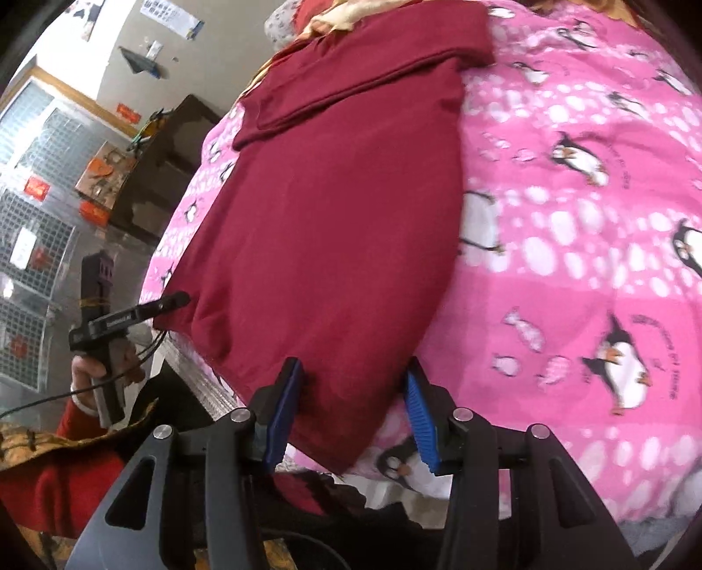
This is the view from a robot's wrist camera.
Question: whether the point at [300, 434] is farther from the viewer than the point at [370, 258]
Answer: no

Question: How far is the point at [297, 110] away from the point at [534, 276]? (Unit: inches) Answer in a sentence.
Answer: It comes to 12.6 in.

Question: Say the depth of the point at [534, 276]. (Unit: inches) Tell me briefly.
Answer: Around 4.4 in.

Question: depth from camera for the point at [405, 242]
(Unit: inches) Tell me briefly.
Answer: Maybe 5.3 in.

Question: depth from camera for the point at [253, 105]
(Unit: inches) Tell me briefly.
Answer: About 13.8 in from the camera.

